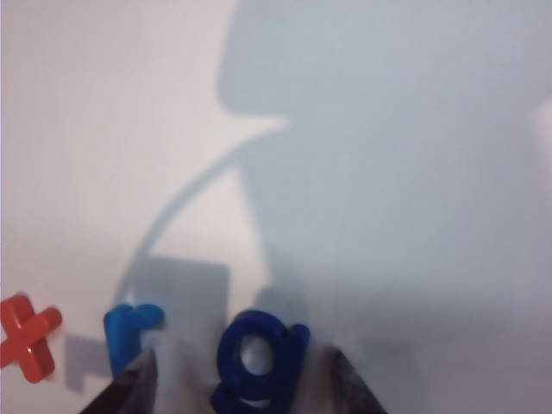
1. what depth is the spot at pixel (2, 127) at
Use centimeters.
It's 11.6 centimeters away.
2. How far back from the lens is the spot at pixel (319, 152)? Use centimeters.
9.4 centimeters or so.
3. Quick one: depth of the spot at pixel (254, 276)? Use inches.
Around 4.0 inches.
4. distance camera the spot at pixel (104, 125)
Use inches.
4.2 inches or so.
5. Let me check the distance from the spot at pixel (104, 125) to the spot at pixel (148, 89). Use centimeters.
Straight line: 1.7 centimeters.
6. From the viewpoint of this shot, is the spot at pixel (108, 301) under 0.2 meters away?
yes
